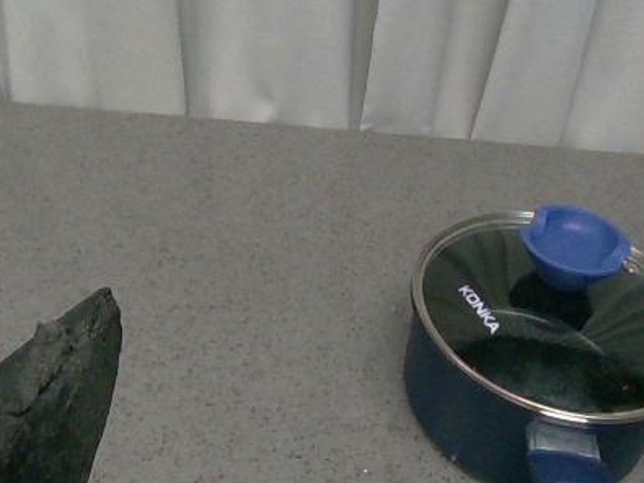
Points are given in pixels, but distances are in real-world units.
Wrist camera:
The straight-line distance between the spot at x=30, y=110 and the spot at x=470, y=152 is 491 mm.
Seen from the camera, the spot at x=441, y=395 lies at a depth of 376 mm.
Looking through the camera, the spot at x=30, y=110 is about 720 mm away.
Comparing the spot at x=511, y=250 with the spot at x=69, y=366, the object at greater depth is the spot at x=511, y=250.
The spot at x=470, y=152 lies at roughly 702 mm from the camera.
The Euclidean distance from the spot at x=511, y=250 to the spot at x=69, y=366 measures 383 mm.
